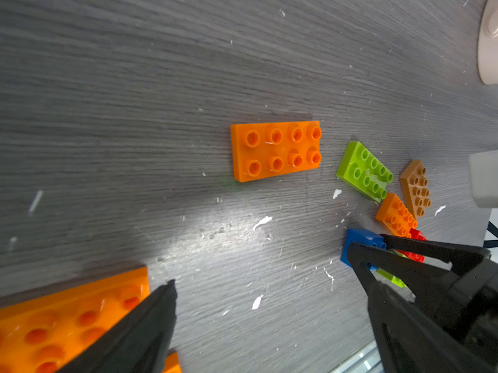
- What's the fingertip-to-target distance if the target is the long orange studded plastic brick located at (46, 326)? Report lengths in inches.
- 3.6 inches.
